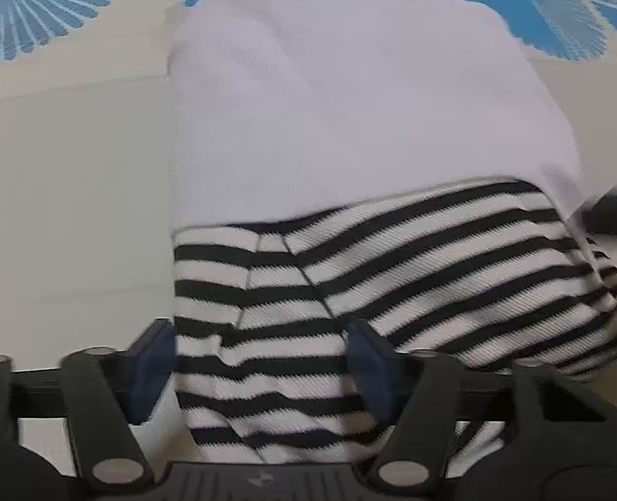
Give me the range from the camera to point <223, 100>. The depth is 8.4in.
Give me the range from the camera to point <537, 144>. The depth is 9.0in.
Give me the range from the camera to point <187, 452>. The depth is 7.6in.
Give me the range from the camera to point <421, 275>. The depth is 7.3in.
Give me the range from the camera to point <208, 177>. The depth is 8.0in.
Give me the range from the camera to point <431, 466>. The depth is 2.6in.
